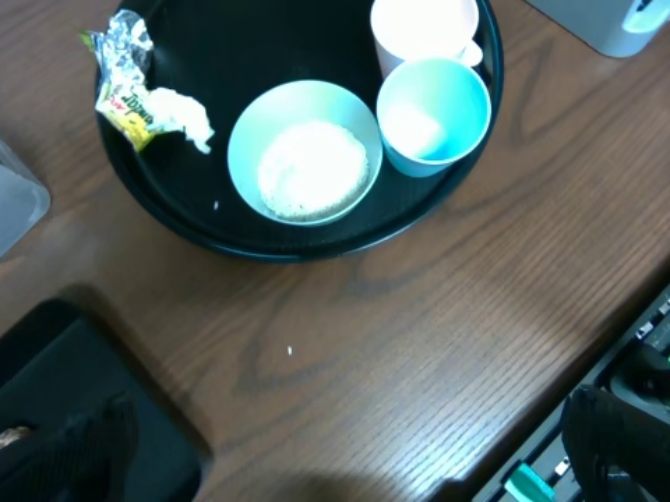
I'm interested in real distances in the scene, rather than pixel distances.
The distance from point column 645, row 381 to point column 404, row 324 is 17.0 centimetres.
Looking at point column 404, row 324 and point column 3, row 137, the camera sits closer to point column 404, row 324.
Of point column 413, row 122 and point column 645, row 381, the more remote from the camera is point column 413, row 122.
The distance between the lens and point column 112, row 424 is 8.7 centimetres.
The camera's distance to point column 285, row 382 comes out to 35.7 centimetres.
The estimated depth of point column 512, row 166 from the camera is 38.1 centimetres.
